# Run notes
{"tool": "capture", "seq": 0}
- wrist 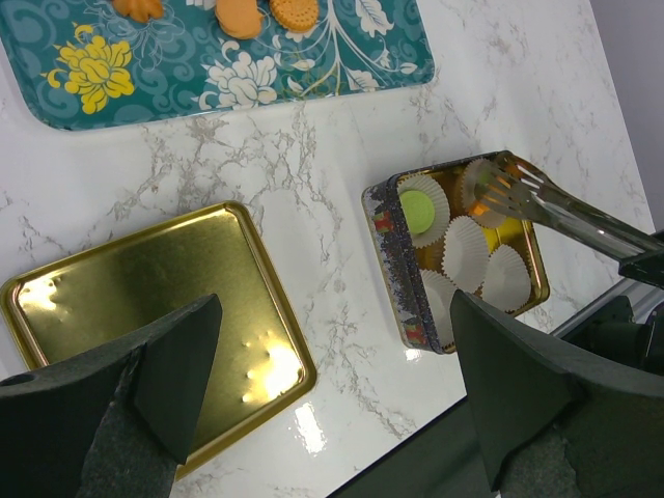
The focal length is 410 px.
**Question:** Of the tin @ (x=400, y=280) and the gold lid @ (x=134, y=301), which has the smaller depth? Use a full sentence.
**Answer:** Looking at the tin @ (x=400, y=280) and the gold lid @ (x=134, y=301), what sits nearer the lens is the gold lid.

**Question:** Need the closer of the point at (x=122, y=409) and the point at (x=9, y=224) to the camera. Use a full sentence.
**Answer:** In the depth comparison of the point at (x=122, y=409) and the point at (x=9, y=224), the closer one is the point at (x=122, y=409).

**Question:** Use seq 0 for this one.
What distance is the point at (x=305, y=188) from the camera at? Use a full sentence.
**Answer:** Relative to the camera, the point at (x=305, y=188) sits at a depth of 37.5 centimetres.

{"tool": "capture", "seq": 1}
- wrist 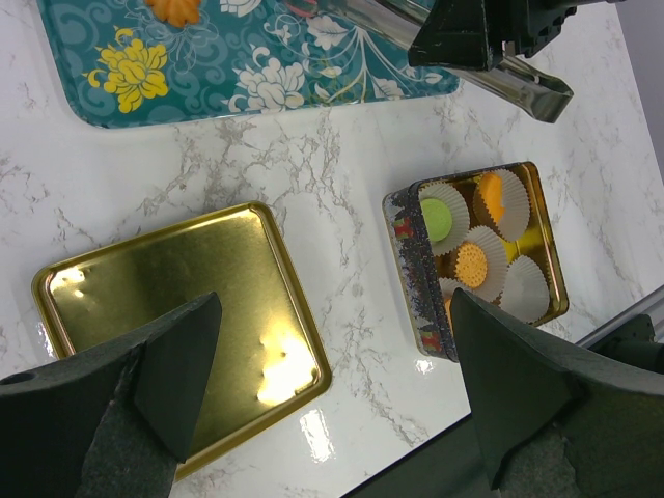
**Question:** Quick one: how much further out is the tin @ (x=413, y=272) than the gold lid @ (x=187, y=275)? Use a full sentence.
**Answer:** The depth of the tin @ (x=413, y=272) minus the depth of the gold lid @ (x=187, y=275) comes out to 6.9 centimetres.

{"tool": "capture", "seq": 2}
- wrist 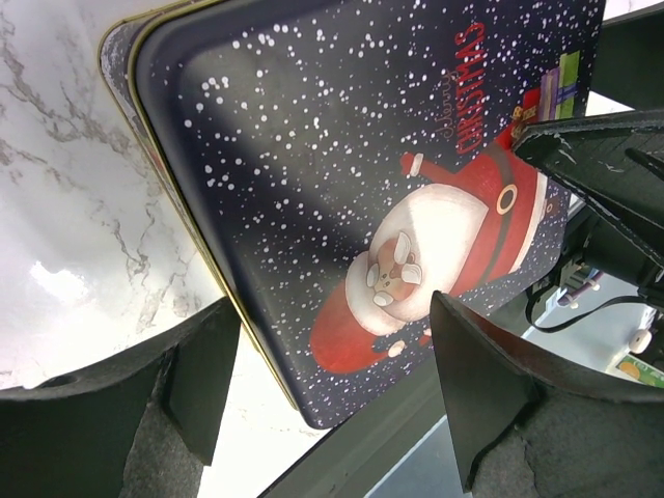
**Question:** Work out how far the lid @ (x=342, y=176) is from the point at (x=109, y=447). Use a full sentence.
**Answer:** distance from the lid @ (x=342, y=176) to the point at (x=109, y=447) is roughly 8.8 centimetres

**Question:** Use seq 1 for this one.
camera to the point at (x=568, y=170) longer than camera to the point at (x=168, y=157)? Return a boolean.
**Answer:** True

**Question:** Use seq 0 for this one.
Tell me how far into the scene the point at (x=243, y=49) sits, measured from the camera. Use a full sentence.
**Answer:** The image puts the point at (x=243, y=49) at a depth of 35.4 centimetres.

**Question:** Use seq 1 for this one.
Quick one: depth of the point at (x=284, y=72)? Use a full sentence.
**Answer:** The image puts the point at (x=284, y=72) at a depth of 36.9 centimetres.

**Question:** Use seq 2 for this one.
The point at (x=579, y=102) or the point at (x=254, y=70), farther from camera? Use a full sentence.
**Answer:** Of the pair the point at (x=579, y=102) and the point at (x=254, y=70), the one farther out is the point at (x=579, y=102).

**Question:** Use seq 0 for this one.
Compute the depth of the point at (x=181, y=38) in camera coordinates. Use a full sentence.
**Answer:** The distance between the lens and the point at (x=181, y=38) is 32.9 centimetres.

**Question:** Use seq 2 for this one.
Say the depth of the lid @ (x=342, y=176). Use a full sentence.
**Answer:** The lid @ (x=342, y=176) sits 12.3 centimetres from the camera.

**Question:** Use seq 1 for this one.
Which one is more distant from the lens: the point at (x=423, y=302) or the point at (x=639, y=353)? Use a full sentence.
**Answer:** Comparing the point at (x=423, y=302) with the point at (x=639, y=353), the object at greater depth is the point at (x=639, y=353).

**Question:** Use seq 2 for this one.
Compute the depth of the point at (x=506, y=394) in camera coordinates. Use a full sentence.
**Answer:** Looking through the camera, the point at (x=506, y=394) is about 8.1 centimetres away.

